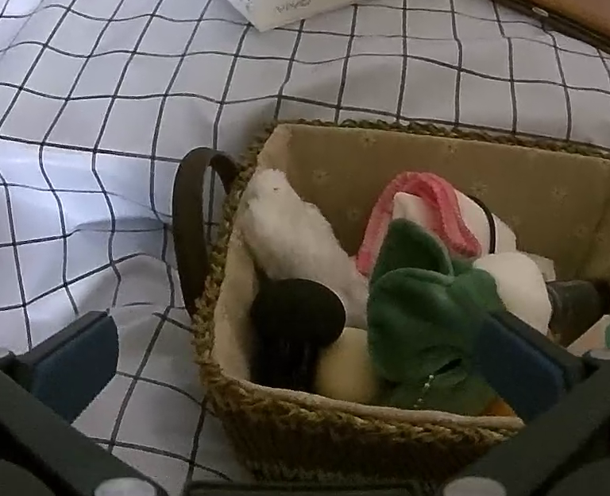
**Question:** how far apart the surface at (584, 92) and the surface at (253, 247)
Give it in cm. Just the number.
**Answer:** 22.2

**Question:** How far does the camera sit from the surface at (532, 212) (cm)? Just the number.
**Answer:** 32.5

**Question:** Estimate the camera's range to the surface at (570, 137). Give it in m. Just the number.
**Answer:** 0.315

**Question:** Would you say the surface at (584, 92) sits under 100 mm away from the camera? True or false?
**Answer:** false

